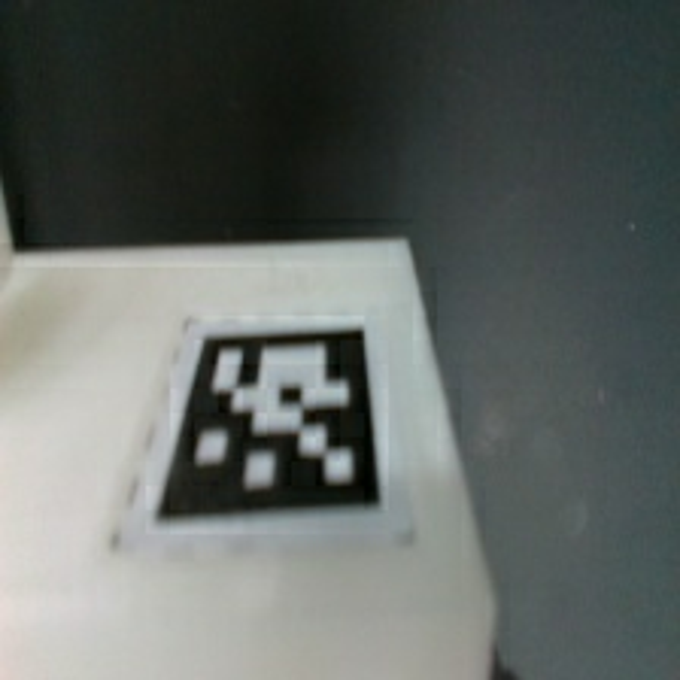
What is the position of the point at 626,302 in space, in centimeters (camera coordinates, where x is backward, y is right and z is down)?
(-12.6, 7.4, -0.5)

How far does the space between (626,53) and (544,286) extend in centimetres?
3.5

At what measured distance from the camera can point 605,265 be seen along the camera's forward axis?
123mm

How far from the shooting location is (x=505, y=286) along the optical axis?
125 millimetres

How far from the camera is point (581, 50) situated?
0.109m

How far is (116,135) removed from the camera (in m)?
0.116

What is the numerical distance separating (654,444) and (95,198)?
0.157 meters

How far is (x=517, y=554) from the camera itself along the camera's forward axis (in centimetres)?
14.9

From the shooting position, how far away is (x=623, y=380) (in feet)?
0.435

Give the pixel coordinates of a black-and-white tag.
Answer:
(283, 429)

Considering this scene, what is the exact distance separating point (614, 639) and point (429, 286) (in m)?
0.098

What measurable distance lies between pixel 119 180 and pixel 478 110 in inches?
3.45

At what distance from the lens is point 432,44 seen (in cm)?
10.9

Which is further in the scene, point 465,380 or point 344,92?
point 465,380

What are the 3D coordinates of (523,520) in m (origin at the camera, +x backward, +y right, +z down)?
(-0.146, 0.054, 0.032)

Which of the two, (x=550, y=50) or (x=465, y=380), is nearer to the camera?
(x=550, y=50)

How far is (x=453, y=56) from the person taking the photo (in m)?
0.110
